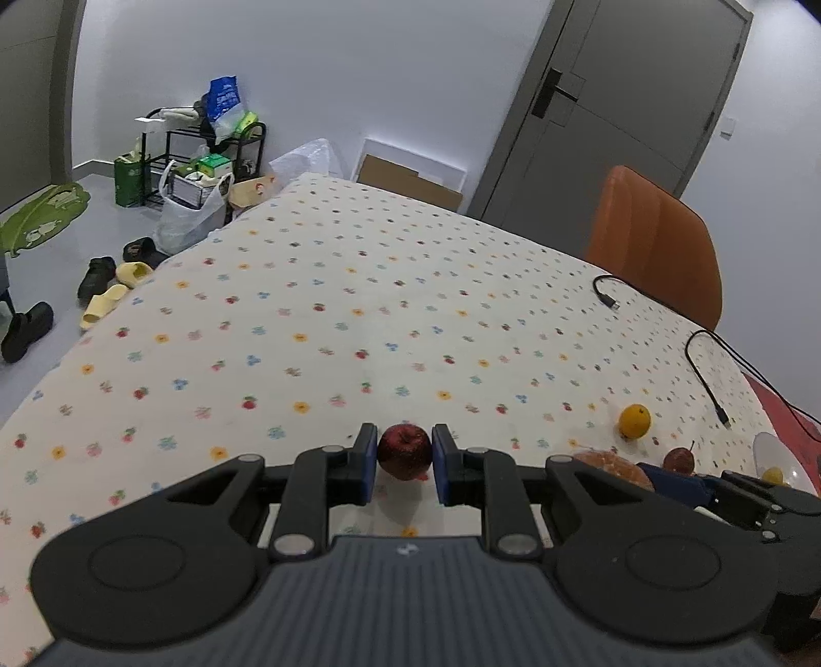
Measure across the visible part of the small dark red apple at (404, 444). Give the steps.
Physical size ≈ 2.2 cm
Edge pixels: (404, 423), (404, 481)
Size in pixels = 481 - 423 = 58 px
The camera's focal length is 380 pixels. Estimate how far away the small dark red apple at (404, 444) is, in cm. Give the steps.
Distance from the camera = focal length × physical size / size in pixels = 380 × 2.2 / 58 = 14.4 cm
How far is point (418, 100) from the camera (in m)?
1.35
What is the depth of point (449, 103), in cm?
134.2
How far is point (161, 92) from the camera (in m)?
1.34
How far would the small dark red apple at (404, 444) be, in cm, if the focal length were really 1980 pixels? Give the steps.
Distance from the camera = focal length × physical size / size in pixels = 1980 × 2.2 / 58 = 75.1 cm
